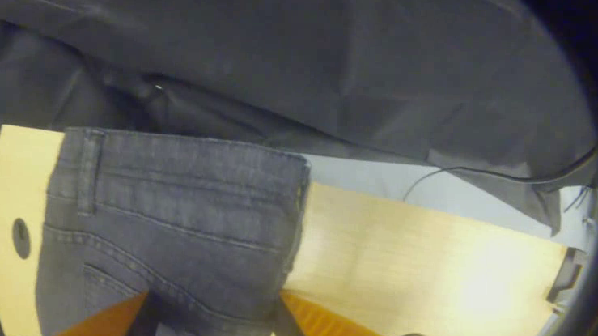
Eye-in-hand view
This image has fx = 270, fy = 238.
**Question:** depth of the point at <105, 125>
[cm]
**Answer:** Approx. 52 cm.

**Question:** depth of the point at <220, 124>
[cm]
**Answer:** Approx. 81 cm.

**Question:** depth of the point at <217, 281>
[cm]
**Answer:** Approx. 13 cm.

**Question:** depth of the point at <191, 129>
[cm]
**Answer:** Approx. 82 cm.

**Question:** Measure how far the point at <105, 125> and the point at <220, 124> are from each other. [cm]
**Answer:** Approx. 37 cm.

